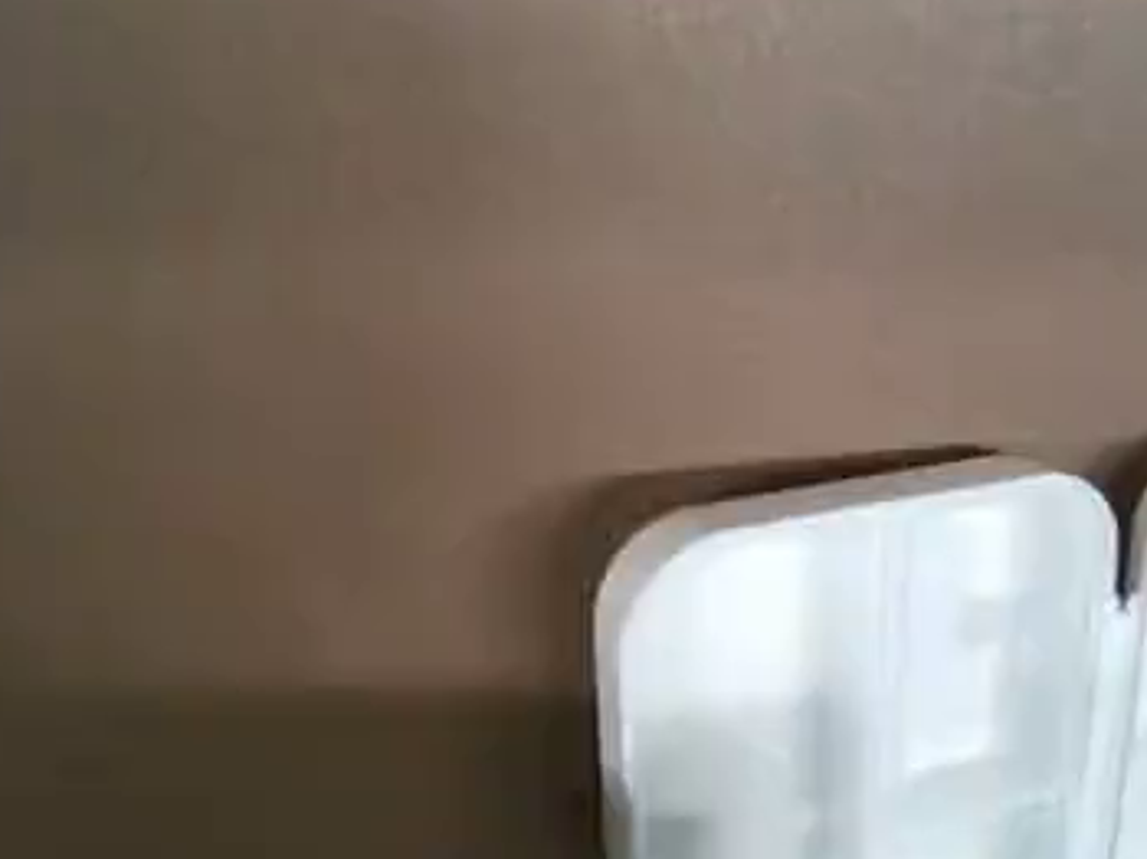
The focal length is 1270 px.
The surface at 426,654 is 0.0 cm above the tabletop.
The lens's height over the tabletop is 16.4 cm.
